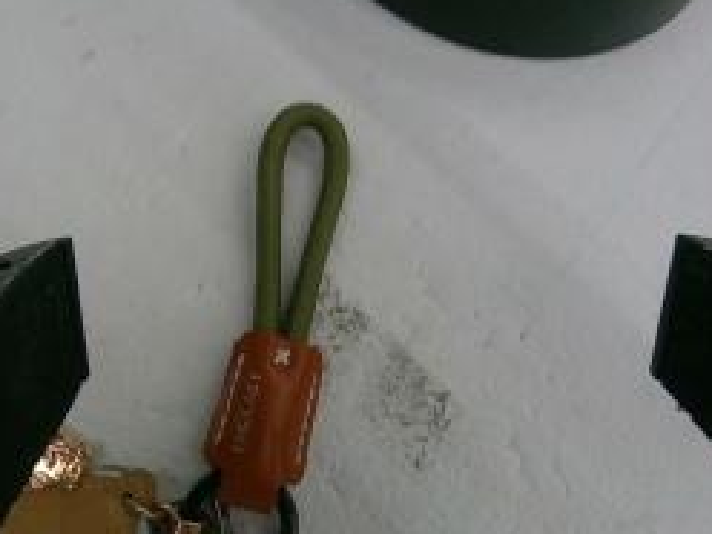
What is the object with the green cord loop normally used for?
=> Holding or carrying keys
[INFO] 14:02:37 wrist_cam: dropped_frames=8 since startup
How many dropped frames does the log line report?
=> 8 frames
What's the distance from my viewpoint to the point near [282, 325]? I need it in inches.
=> 6.4 inches
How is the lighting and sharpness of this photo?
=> The lighting is rather dim and the image is a little soft and grainy.
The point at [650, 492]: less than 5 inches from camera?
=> no
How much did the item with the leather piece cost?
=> Can't tell from the photo
